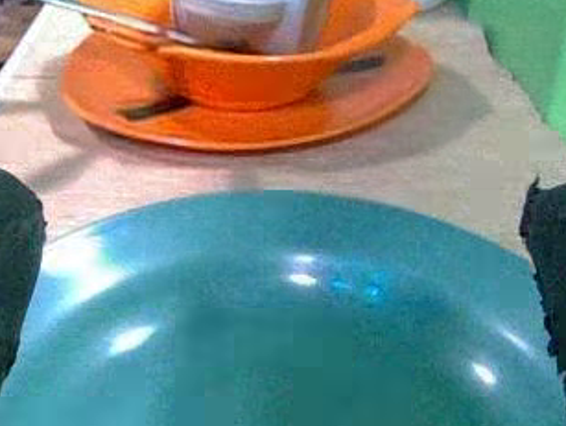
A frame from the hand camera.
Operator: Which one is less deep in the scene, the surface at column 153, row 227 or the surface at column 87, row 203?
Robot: the surface at column 153, row 227
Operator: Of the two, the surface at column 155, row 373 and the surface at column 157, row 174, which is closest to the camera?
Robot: the surface at column 155, row 373
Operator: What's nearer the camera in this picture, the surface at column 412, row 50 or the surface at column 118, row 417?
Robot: the surface at column 118, row 417
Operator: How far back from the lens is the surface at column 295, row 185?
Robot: 360 mm
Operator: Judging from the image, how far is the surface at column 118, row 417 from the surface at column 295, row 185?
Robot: 155 mm
